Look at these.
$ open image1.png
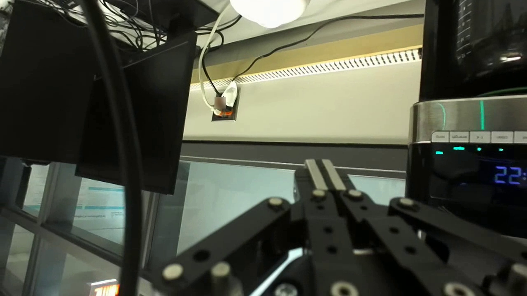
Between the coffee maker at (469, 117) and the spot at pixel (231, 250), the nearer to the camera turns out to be the spot at pixel (231, 250).
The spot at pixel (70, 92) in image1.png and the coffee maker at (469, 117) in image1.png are 1122 millimeters apart.
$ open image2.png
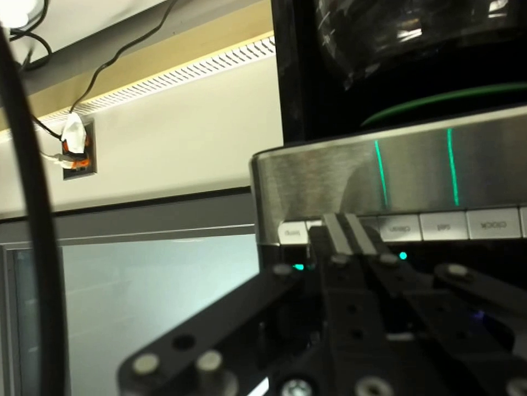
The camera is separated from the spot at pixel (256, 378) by 110 millimeters.
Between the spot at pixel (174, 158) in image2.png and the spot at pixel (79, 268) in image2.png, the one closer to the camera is the spot at pixel (174, 158) in image2.png.
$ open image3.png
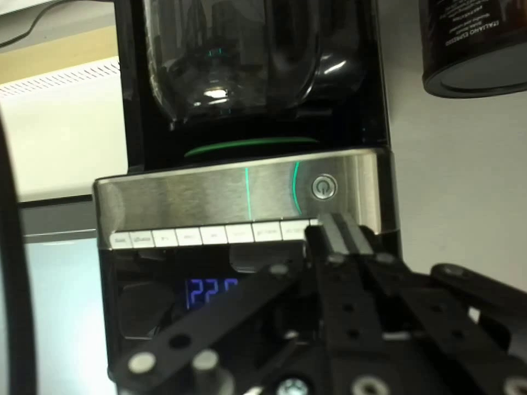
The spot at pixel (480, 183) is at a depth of 496 millimeters.
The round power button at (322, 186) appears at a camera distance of 211 millimeters.
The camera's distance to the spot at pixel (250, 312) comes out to 102 millimeters.
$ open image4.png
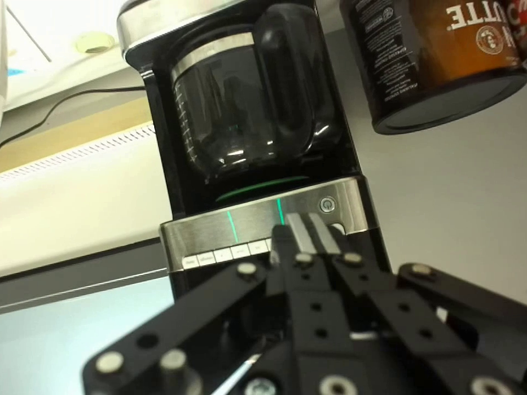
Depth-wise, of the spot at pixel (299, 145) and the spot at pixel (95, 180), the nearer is the spot at pixel (299, 145).
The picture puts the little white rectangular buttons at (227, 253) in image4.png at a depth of 351 millimeters.
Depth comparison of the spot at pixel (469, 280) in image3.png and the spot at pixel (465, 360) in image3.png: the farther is the spot at pixel (469, 280) in image3.png.
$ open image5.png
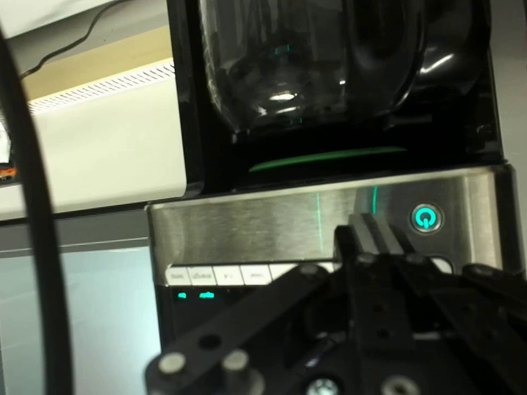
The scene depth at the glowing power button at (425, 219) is 160 millimeters.
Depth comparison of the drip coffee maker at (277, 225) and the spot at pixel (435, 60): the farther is the drip coffee maker at (277, 225).
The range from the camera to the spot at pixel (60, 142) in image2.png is 869 millimeters.
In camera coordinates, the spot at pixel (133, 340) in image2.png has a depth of 971 millimeters.
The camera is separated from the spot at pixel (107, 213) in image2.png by 853 millimeters.
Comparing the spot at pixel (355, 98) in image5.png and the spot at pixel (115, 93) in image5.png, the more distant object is the spot at pixel (115, 93) in image5.png.
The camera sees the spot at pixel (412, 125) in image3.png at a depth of 517 millimeters.
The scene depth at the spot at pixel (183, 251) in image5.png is 221 millimeters.
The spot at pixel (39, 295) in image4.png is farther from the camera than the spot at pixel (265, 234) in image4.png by 479 millimeters.
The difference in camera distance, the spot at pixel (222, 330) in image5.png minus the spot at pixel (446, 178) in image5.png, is -61 millimeters.
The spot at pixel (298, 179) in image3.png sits 216 millimeters from the camera.
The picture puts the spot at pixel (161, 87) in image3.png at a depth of 280 millimeters.
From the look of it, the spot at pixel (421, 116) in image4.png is 480 millimeters from the camera.
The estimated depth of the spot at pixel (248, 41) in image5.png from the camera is 229 millimeters.
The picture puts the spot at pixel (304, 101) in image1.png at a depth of 893 millimeters.
